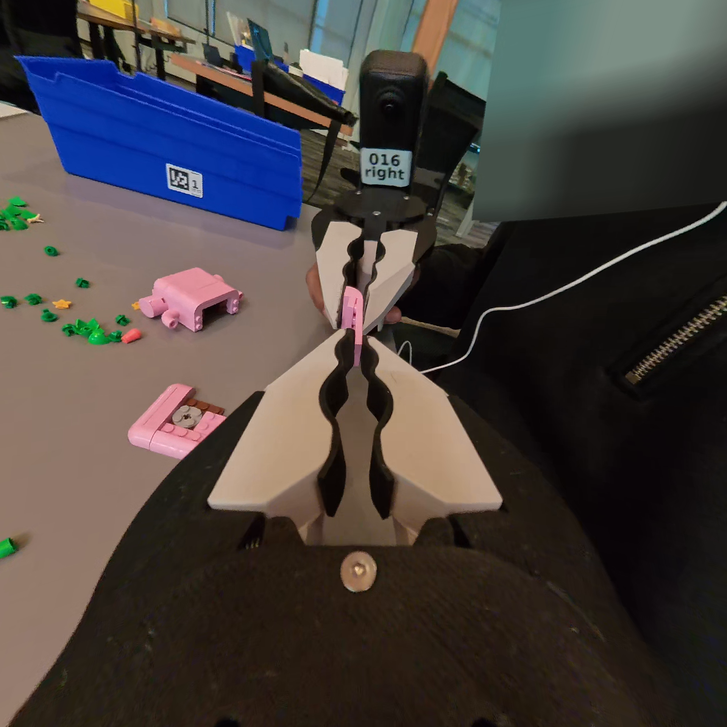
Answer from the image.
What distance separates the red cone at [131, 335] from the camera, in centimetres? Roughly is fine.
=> 22 cm
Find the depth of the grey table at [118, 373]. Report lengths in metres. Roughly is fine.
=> 0.20 m
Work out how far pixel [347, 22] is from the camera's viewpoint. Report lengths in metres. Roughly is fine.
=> 4.80 m
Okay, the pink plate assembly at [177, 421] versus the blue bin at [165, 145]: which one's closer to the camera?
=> The pink plate assembly
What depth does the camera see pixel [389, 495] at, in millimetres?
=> 73 mm
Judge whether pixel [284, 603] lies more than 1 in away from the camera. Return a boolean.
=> True
